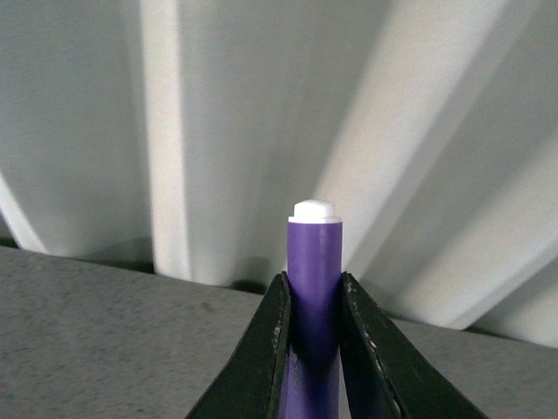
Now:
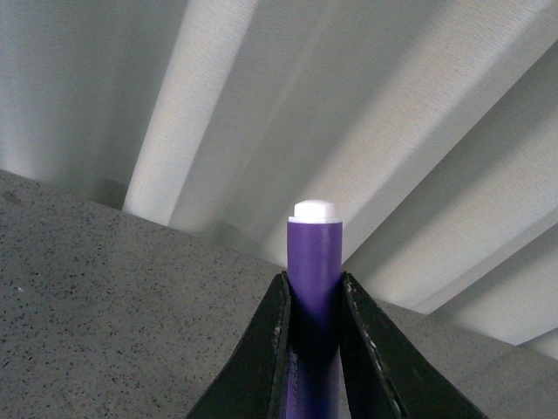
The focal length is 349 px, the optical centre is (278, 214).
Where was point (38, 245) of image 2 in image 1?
hidden
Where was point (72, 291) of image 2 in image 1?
hidden
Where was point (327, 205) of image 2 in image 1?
moved
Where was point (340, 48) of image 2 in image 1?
[472, 143]
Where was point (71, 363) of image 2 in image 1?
out of view
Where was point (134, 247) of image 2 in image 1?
hidden
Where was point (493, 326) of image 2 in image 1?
out of view
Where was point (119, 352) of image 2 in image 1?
out of view
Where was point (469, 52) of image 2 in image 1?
out of view
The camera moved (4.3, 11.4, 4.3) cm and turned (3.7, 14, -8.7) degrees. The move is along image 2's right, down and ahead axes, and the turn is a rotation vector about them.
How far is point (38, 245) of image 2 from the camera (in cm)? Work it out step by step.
Match in image 1: hidden, so can't triangulate
Estimated depth ≈ 26.1 cm
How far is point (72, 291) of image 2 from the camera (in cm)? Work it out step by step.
Match in image 1: hidden, so can't triangulate
Estimated depth ≈ 24.9 cm
